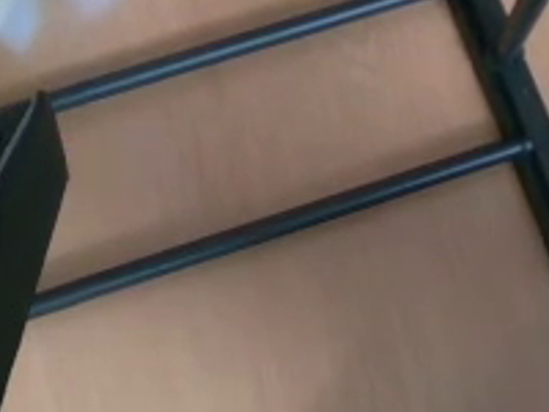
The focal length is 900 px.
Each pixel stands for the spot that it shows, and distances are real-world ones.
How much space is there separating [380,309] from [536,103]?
22.4 centimetres

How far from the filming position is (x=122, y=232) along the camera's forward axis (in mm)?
783

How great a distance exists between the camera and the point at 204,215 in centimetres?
78.4

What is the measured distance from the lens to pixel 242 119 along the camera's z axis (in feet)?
2.642

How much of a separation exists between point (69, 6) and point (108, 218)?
207mm

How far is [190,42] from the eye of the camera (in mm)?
832

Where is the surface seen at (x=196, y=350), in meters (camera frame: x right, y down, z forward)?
(-0.064, 0.118, 0.757)

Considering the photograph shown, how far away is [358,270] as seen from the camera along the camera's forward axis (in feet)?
2.519

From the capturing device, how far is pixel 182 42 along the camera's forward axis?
0.832 m

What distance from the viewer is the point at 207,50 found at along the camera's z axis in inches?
31.74

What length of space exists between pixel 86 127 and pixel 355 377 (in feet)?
1.050

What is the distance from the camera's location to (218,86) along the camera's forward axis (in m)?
0.816

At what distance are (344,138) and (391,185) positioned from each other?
64mm

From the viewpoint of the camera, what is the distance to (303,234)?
0.777 meters

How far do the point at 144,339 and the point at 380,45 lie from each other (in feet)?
1.098

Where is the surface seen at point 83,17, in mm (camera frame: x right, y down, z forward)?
(-177, -175, 838)

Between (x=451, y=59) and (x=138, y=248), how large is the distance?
327mm

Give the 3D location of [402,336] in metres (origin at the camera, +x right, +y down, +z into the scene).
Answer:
(0.106, 0.108, 0.753)
